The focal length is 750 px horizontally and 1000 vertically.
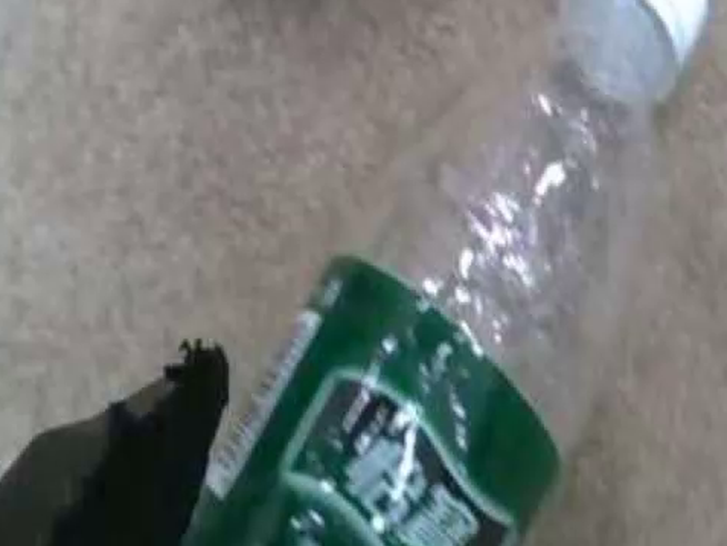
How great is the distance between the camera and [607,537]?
17.9cm

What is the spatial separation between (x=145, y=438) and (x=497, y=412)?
0.061m

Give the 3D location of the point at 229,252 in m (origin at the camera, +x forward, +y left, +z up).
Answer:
(0.211, 0.035, 0.004)

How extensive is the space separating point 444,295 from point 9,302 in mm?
139

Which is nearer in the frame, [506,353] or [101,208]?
[506,353]

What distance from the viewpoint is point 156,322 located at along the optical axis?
0.693 ft

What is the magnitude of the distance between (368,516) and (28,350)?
0.428ft

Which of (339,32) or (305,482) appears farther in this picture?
(339,32)

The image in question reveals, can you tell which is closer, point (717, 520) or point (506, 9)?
point (717, 520)

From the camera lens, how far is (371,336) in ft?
0.439

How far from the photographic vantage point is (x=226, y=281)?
0.209 m

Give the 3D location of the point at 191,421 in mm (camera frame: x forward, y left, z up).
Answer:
(115, 25, -17)

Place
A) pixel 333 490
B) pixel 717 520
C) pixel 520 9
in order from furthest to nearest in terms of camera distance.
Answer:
pixel 520 9, pixel 717 520, pixel 333 490

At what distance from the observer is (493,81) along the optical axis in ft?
0.671

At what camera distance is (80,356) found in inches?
8.42

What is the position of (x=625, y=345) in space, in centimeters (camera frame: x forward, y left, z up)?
(18.6, -6.9, -1.4)

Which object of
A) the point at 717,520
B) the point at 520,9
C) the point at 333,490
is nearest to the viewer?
the point at 333,490

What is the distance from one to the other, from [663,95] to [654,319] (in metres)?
0.043

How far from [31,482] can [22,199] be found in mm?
150

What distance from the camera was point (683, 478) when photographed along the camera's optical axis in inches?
7.00

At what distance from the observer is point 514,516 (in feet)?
0.439

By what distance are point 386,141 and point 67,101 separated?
0.091 m

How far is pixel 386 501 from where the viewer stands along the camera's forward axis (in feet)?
0.412
